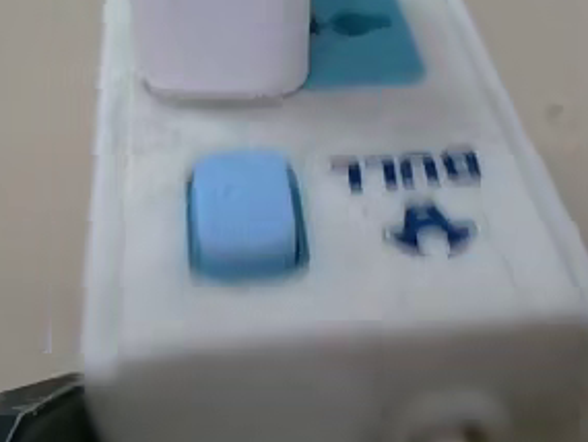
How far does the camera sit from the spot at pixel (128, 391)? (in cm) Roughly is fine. 8 cm
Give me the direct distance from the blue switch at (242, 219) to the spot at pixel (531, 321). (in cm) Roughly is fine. 3 cm
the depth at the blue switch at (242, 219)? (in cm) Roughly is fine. 9 cm
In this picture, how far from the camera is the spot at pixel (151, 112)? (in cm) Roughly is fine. 11 cm
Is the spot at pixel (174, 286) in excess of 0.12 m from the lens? No
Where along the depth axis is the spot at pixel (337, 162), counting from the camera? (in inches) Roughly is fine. 4 in
